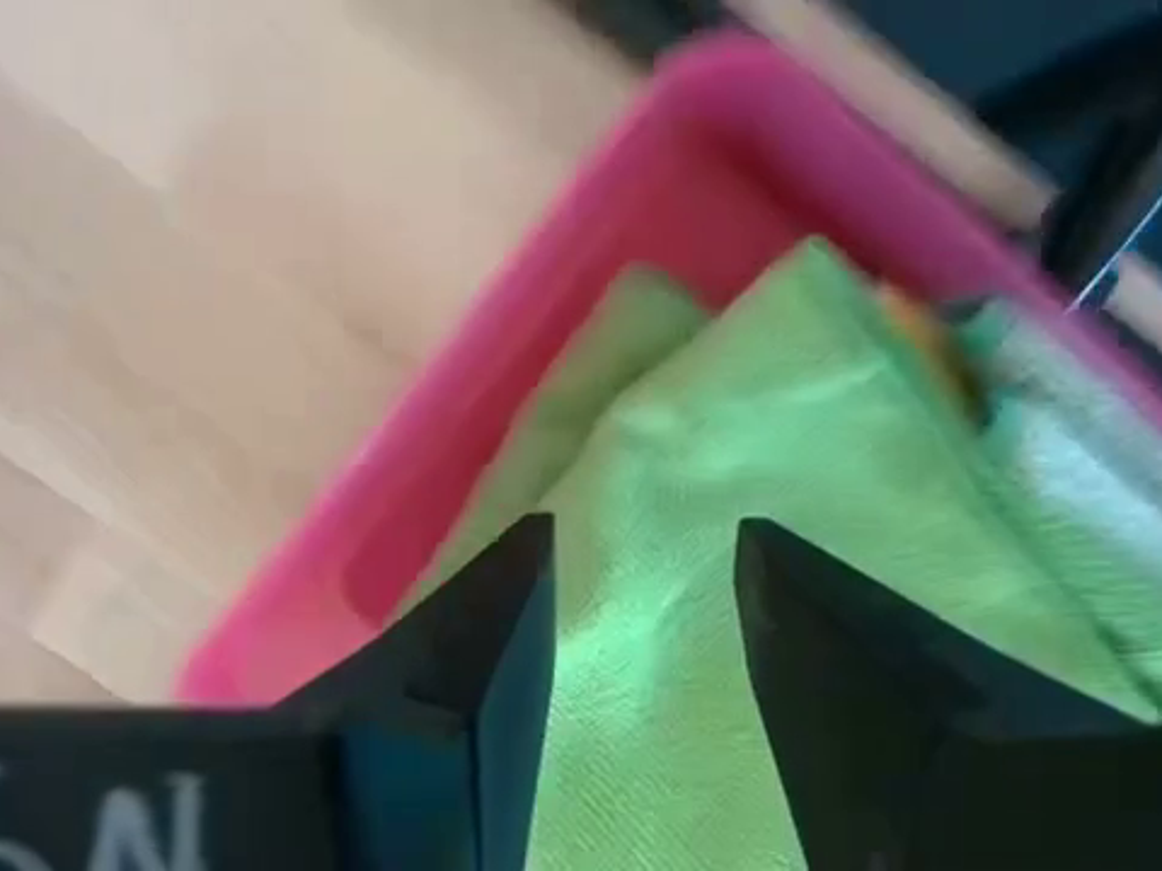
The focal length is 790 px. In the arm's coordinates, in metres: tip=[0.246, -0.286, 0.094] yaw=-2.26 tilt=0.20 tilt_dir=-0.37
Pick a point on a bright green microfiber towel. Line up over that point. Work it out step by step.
Bright green microfiber towel: at (773, 485)
Where the gripper would land: (640, 478)
Error right in the picture ≈ 0.027 m
Error up in the picture ≈ -0.001 m
Picture right, in the arm's axes = (cos(yaw), sin(yaw)) = (cos(-2.26), sin(-2.26)) = (-0.636, -0.772)
Picture up, in the arm's axes = (-sin(yaw), cos(yaw)) = (0.772, -0.636)
Move = error right * picture right + error up * picture up = 0.027 * (-0.636, -0.772) + (-0.001) * (0.772, -0.636) = (-0.018, -0.020) m
Target = tip + move = (0.246, -0.286) + (-0.018, -0.020) = (0.228, -0.306) m
Length of the move = sqrt((-0.018)^2 + (-0.020)^2) = 0.027 m
Lined up to begin with (within 0.02 m)? 0.027 >= 0.02, so no
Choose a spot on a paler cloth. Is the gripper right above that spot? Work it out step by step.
Paler cloth: at (1112, 523)
Where the gripper would land: (640, 478)
Error right in the picture ≈ 0.087 m
Error up in the picture ≈ -0.003 m
Picture right, in the arm's axes = (cos(yaw), sin(yaw)) = (cos(-2.26), sin(-2.26)) = (-0.636, -0.772)
Picture up, in the arm's axes = (-sin(yaw), cos(yaw)) = (0.772, -0.636)
Move = error right * picture right + error up * picture up = 0.087 * (-0.636, -0.772) + (-0.003) * (0.772, -0.636) = (-0.058, -0.065) m
Target = tip + move = (0.246, -0.286) + (-0.058, -0.065) = (0.188, -0.351) m
Length of the move = sqrt((-0.058)^2 + (-0.065)^2) = 0.087 m
Lined up (within 0.02 m)? 0.087 >= 0.02, so no
